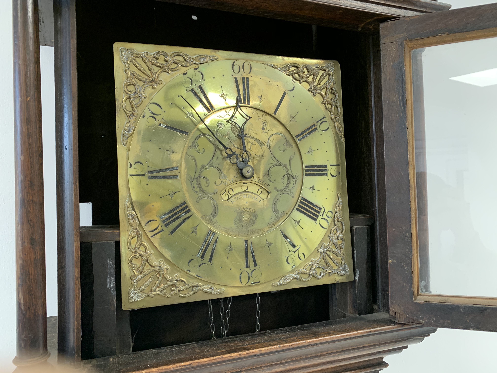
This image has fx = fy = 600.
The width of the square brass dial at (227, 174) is 0.31 m.
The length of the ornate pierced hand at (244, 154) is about 0.10 m.
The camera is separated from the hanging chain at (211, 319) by 0.81 m.
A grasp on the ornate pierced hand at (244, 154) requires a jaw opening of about 0.03 m.
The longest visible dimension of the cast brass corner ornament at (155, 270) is 0.13 m.
